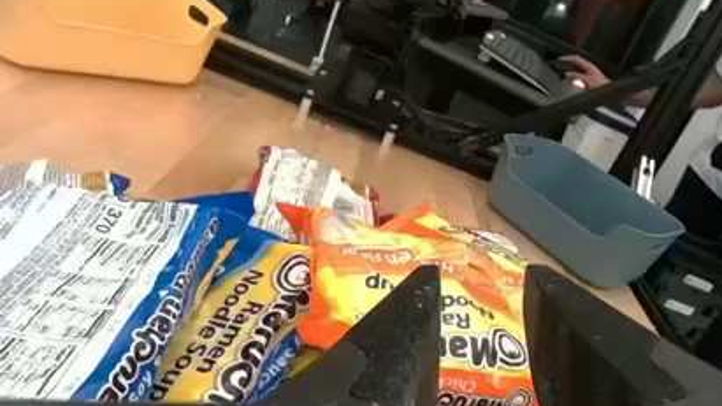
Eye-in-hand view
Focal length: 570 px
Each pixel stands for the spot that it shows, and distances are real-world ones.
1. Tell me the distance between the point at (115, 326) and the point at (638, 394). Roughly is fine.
0.19 m
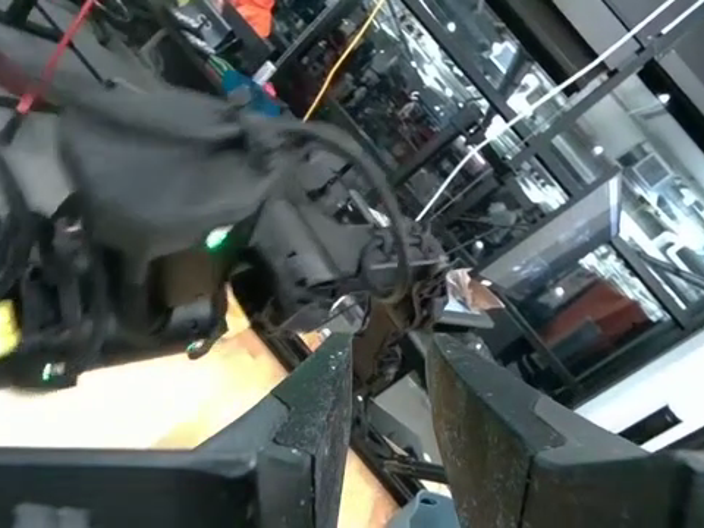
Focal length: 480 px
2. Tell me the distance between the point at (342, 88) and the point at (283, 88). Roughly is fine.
0.50 m
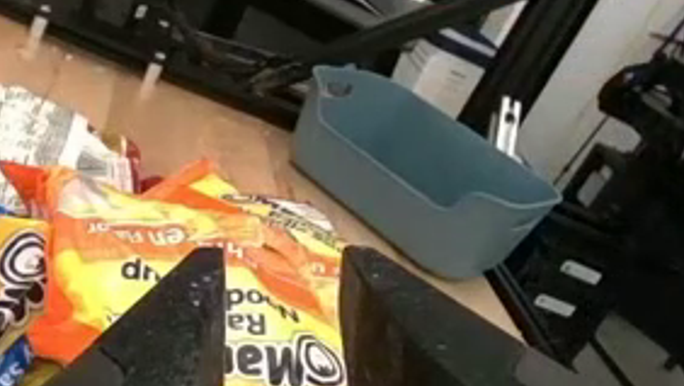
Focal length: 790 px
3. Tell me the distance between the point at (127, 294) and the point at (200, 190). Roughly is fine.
0.16 m
